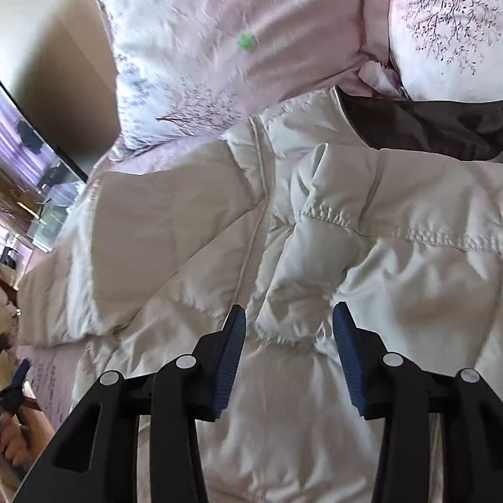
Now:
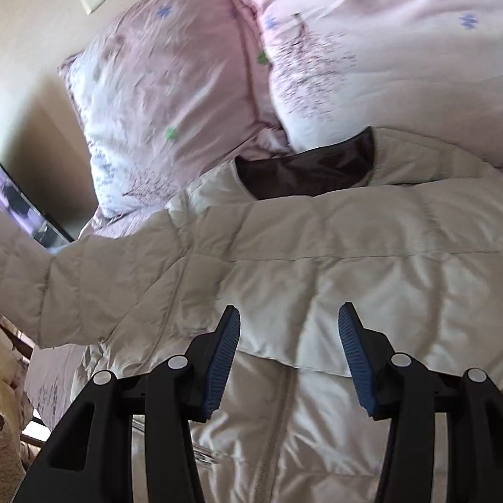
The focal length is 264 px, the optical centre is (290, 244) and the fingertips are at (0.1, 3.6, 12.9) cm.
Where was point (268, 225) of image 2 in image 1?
[419, 190]
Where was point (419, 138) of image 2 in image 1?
out of view
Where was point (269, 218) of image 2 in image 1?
[420, 179]
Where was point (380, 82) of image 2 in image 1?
out of view
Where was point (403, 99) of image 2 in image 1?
out of view
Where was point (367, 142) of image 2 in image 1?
out of view
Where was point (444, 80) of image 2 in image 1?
out of view
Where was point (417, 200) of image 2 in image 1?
out of view
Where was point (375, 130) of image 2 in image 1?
out of view
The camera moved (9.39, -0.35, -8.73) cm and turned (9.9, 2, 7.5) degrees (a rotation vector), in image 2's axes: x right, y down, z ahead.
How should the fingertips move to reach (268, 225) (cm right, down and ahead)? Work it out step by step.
Match in image 1: (419, 190)
Lens distortion: significant, but it mostly cancels in the depth
Corrected for the turn = (419, 190) rotated by (-9.9, -2, -7.5) degrees = (400, 222)
Parallax in x = 400 - 268 = 132 px
Pixels from centre = 400 - 290 = 110 px
Depth = (focal length × move right - pixels from centre × move ahead) / parallax = (264 × 9.39 - 110 × (-8.73)) / 132 = (2478.96 - (-960.3)) / 132 = 3439.26 / 132 = 26.1 cm
Right of the camera = (x - centre x) × depth / focal length = (268 - 290) × 26.1 / 264 = -2.2 cm
Down from the camera = (y - centre y) × depth / focal length = (225 - 244) × 26.1 / 264 = -1.9 cm
Offset = (right, down, depth) - fingertips = (-2.2, -1.9, 26.1) - (0.1, 3.6, 12.9) = (-2.3, -5.5, 13.2) cm
Between the fingers? no
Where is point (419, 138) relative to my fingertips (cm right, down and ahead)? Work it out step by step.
Match in image 1: out of view, so can't triangulate
Depth ≈ 22.7 cm
Right of the camera ≈ 13.0 cm
Down from the camera ≈ -10.6 cm
Offset = (right, down, depth) - fingertips = (13.0, -10.6, 22.7) - (0.1, 3.6, 12.9) = (12.9, -14.2, 9.8) cm
Between the fingers? no
